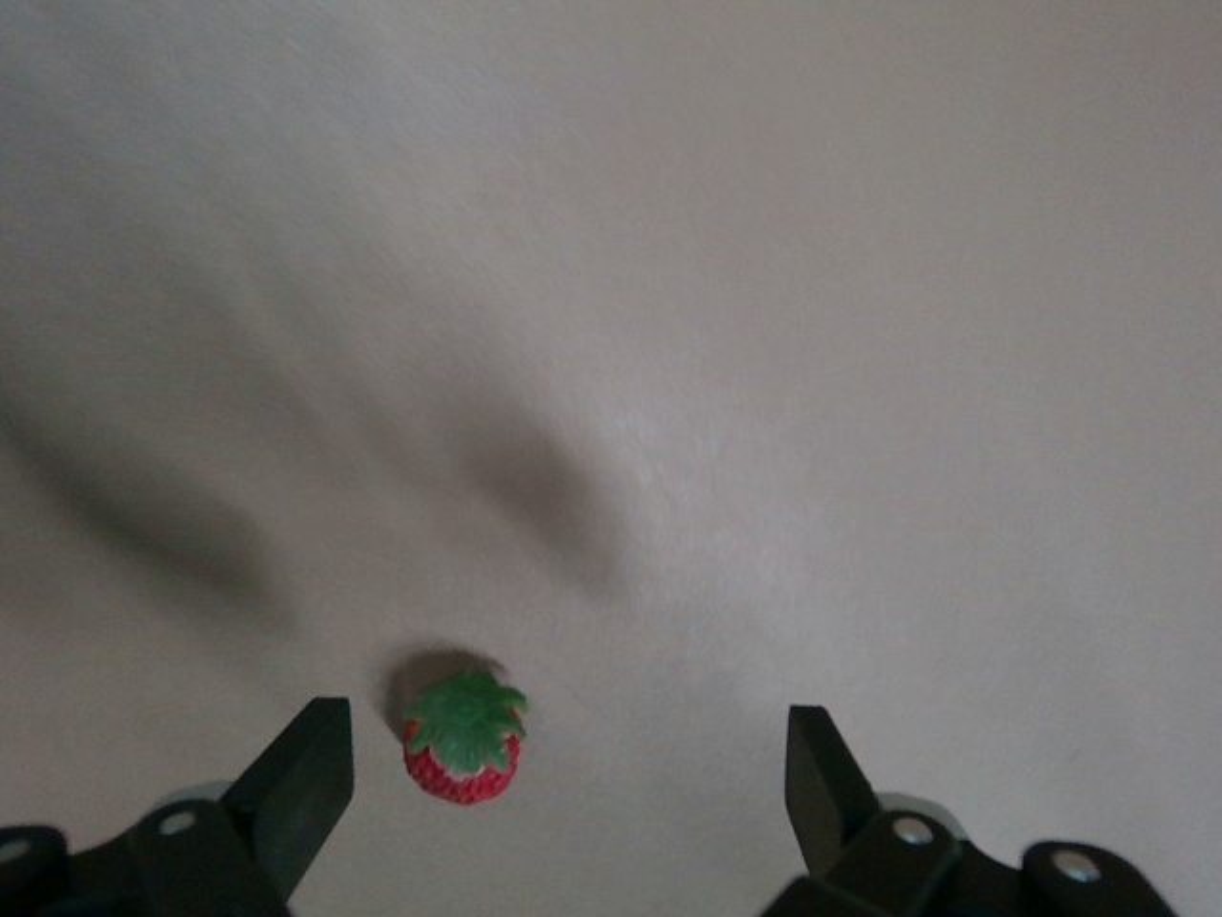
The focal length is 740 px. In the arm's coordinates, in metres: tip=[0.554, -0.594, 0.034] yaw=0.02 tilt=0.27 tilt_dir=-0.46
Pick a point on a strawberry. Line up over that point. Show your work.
Strawberry: at (464, 734)
Going straight down, the gripper lands at: (544, 665)
Offset right in the image ≈ -0.022 m
Offset up in the image ≈ -0.008 m
Image right, in the arm's axes = (cos(yaw), sin(yaw)) = (cos(0.02), sin(0.02)) = (1.000, 0.020)
Image up, in the arm's axes = (-sin(yaw), cos(yaw)) = (-0.020, 1.000)
Move = offset right × image right + offset up × image up = -0.022 × (1.000, 0.020) + (-0.008) × (-0.020, 1.000) = (-0.022, -0.008) m
New position = tip + move = (0.554, -0.594) + (-0.022, -0.008) = (0.532, -0.602) m
Length of the move = √((-0.022)² + (-0.008)²) = 0.023 m
Already lined up (within 0.02 m)? 0.023 ≥ 0.02, so no
